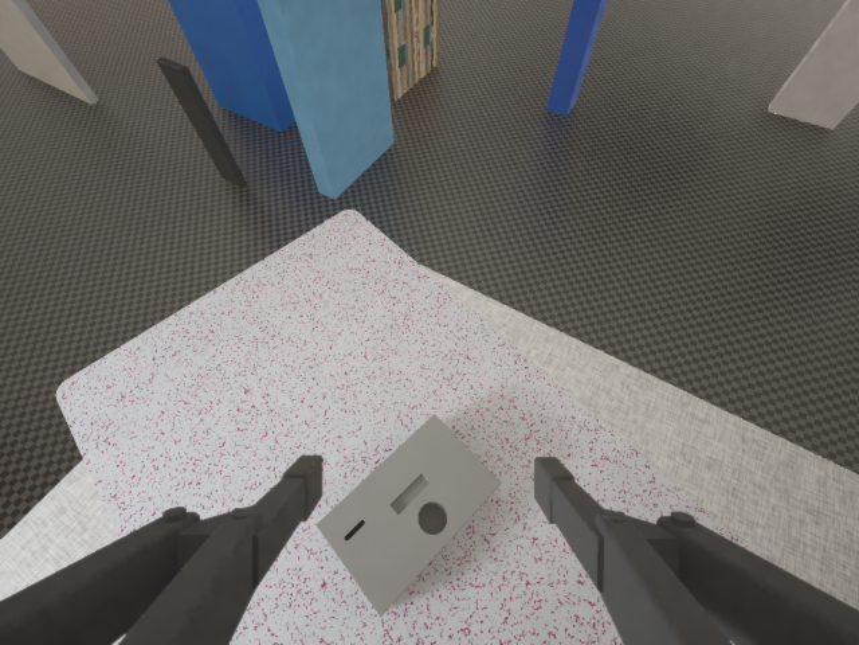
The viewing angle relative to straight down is 31°.
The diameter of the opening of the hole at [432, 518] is 0.024 metres.
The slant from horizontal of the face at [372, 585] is 0°.
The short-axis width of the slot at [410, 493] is 0.011 metres.
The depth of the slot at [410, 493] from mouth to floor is 0.006 metres.
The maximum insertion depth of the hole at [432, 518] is 0.021 metres.
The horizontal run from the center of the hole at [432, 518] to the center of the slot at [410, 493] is 0.026 metres.
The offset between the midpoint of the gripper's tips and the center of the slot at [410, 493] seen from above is 0.028 metres.
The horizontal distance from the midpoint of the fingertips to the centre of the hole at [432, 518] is 0.003 metres.
